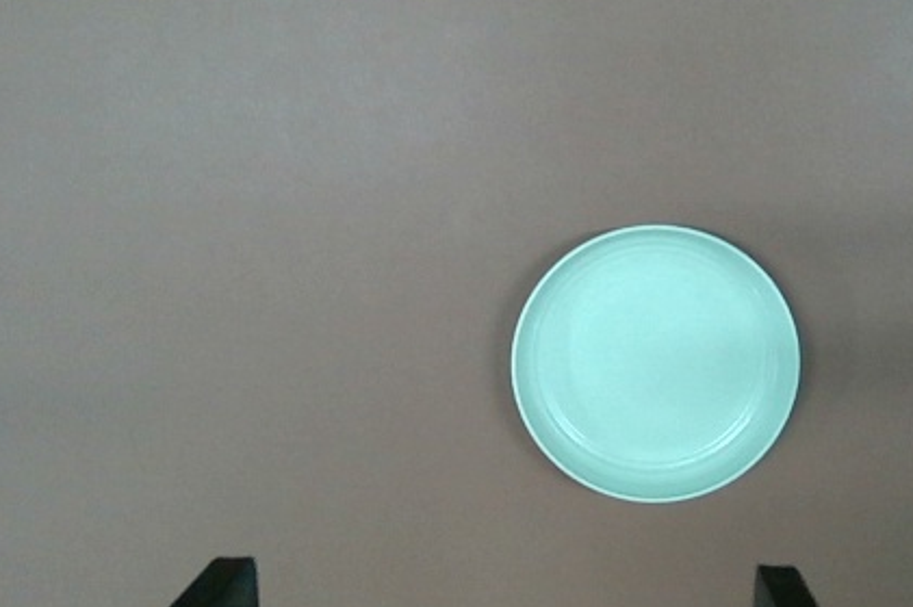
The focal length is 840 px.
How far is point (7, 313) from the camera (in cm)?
62.2
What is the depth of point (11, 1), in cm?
58.3
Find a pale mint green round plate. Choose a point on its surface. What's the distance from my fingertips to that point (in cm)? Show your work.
Where the fingertips would meet: pixel (509, 606), depth ≈ 16.4 cm
Pale mint green round plate: pixel (653, 345), depth ≈ 60.4 cm
Forward = object depth - fingertip depth = 60.4 - 16.4 = 44.0 cm
Right of the fingertips ≈ 7.6 cm
Down from the fingertips ≈ -2.2 cm
Straight-line distance = √(forward² + right² + down²) = √(44.0² + 7.6² + (-2.2)²) = 44.7 cm
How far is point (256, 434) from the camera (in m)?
0.631
